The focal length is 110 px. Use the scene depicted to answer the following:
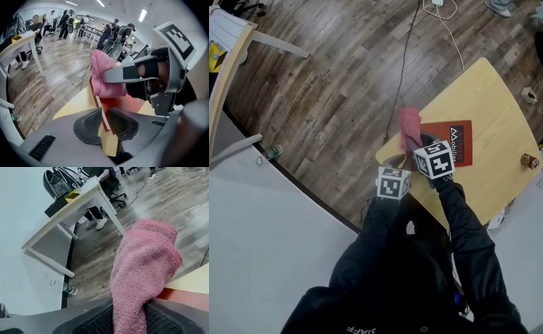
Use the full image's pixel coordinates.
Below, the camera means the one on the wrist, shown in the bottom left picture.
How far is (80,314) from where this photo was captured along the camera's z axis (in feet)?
0.251

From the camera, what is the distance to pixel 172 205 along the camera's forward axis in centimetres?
126.2

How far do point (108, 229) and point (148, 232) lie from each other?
173.6 cm

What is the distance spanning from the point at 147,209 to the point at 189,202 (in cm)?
62.5

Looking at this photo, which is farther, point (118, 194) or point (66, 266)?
point (118, 194)

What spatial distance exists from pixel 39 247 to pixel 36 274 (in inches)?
15.38

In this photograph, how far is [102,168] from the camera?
66.11 inches

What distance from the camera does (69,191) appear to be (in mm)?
1133

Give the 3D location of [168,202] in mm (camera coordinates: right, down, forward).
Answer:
(894, -696, 1349)

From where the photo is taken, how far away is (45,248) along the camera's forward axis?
151.6 cm

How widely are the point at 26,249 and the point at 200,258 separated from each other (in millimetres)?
1688

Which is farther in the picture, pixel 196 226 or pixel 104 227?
pixel 104 227

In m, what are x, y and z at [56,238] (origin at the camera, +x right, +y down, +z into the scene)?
(-0.783, -0.177, 1.823)

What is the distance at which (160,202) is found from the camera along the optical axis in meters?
1.455

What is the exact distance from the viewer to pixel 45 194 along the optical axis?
218.8 centimetres

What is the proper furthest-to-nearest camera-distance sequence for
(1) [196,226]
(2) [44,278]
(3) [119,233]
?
(3) [119,233] → (2) [44,278] → (1) [196,226]

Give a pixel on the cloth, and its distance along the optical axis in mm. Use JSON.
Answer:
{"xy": [144, 269], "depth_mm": 93}

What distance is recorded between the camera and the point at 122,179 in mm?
3369
